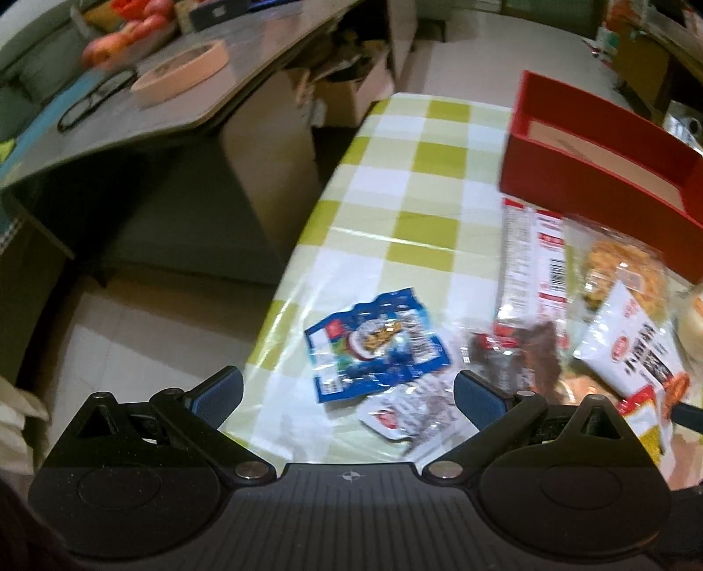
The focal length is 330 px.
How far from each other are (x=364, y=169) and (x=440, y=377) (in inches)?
8.63

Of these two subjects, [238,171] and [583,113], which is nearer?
[238,171]

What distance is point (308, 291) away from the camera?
258 millimetres

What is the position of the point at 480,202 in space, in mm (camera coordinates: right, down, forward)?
(121, -89, 279)

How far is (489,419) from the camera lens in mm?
104

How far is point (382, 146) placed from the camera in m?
0.334

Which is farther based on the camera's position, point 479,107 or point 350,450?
point 479,107

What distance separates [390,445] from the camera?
0.200 m

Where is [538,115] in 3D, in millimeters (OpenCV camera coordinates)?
(246, -239, 328)

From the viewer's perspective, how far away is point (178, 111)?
173 mm

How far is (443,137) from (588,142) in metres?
0.205

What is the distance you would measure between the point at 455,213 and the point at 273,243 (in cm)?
16.5

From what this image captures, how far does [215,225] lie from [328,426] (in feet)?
0.673

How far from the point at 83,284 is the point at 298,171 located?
2.579 ft

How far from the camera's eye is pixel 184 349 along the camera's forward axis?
0.543 metres

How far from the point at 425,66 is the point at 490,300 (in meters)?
1.117

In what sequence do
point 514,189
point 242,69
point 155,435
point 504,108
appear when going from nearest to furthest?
point 155,435
point 242,69
point 514,189
point 504,108

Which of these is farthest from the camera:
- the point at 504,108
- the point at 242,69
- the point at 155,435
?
the point at 504,108

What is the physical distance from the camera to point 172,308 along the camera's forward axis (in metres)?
0.590

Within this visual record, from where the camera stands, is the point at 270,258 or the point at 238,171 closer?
the point at 238,171

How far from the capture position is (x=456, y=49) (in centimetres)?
101.8

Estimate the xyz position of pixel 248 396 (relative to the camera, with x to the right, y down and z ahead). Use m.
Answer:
(-0.075, 0.072, 0.226)

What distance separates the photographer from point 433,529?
4.3 cm
